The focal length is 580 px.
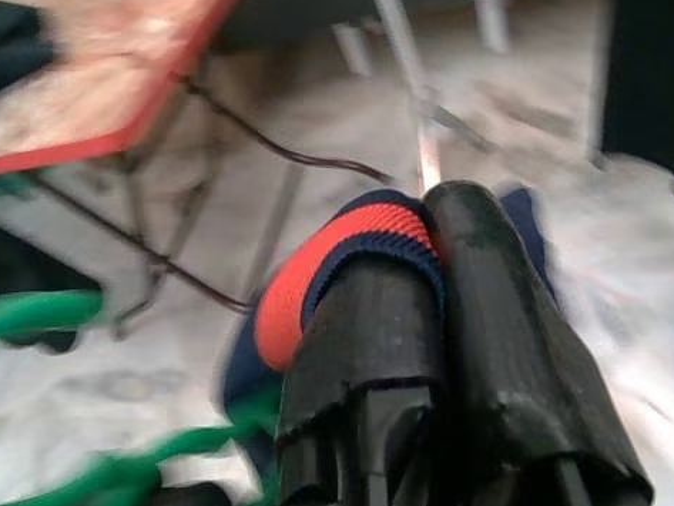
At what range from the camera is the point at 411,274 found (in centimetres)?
6.6

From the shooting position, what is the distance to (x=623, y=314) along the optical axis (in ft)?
3.182

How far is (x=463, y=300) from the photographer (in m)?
0.064

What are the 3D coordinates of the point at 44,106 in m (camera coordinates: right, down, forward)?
(-0.321, -0.161, 0.640)

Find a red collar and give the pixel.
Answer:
[297, 290]

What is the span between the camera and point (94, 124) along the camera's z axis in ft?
1.849

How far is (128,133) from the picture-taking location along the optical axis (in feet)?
1.805

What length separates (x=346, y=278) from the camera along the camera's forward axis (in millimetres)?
66

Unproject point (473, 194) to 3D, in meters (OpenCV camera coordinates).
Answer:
(0.019, -0.008, 0.081)

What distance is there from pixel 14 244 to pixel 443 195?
2.502 feet

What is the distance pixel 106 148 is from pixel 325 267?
1.778ft

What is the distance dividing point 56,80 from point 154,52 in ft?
0.466

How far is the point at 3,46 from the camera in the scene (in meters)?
0.729

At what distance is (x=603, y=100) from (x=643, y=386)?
1.593ft

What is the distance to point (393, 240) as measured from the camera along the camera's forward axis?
0.225 feet
